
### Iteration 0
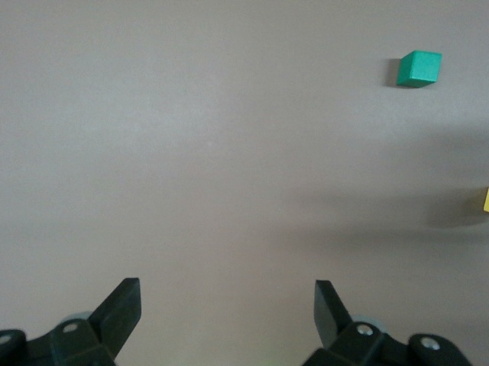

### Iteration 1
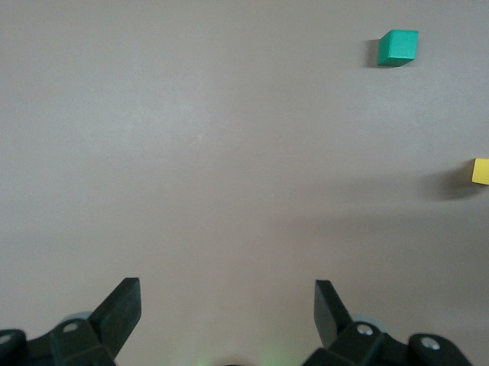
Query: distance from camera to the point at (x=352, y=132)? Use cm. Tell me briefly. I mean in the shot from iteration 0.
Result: The camera is 57.9 cm from the point at (x=352, y=132).
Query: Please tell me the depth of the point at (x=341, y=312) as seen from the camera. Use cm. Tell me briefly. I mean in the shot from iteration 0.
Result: Estimated at 11.7 cm.
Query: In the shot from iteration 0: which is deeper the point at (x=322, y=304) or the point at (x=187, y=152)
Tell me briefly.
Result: The farther one is the point at (x=187, y=152).
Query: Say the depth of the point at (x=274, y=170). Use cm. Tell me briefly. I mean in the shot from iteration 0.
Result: Approximately 59.1 cm.
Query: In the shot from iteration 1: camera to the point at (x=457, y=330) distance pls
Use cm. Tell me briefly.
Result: Roughly 65.2 cm.
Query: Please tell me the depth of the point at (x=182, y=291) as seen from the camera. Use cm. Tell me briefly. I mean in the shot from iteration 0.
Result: Estimated at 62.6 cm.
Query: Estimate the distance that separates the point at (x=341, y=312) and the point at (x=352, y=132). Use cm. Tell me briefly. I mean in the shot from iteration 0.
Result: Straight line: 51.6 cm.
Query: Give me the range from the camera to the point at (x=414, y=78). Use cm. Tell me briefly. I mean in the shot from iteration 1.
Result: About 58.0 cm from the camera.
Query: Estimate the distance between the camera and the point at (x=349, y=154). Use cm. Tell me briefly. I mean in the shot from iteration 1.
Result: 60.6 cm or so.
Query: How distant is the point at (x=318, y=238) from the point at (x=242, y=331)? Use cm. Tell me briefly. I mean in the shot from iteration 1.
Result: Roughly 27.4 cm in a straight line.
